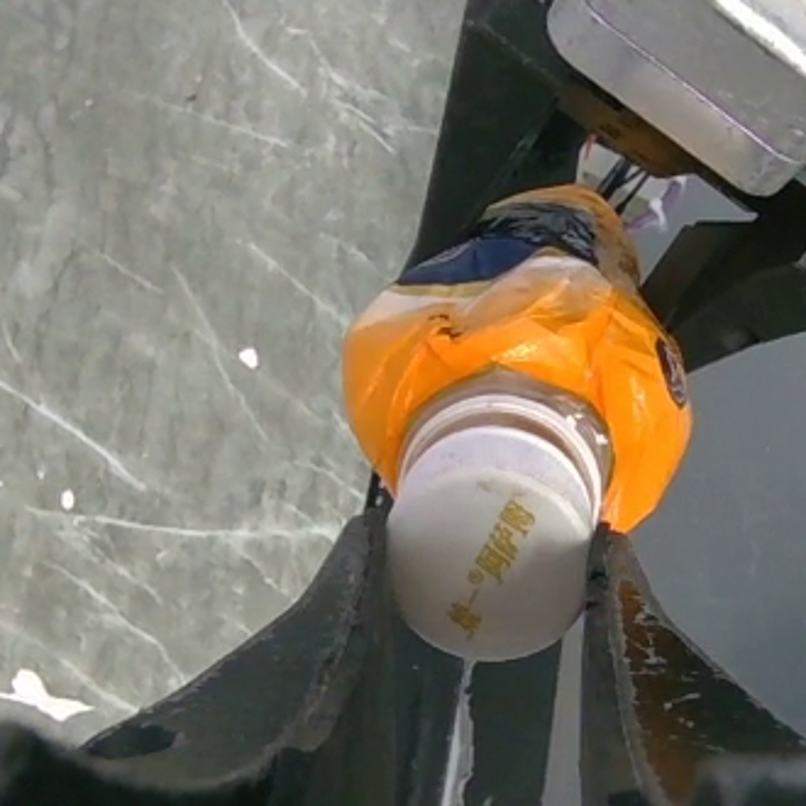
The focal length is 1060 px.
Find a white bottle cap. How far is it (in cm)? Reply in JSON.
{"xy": [499, 487], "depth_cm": 13.8}
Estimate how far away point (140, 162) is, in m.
0.505
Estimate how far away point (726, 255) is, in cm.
23.8
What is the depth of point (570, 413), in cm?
15.9
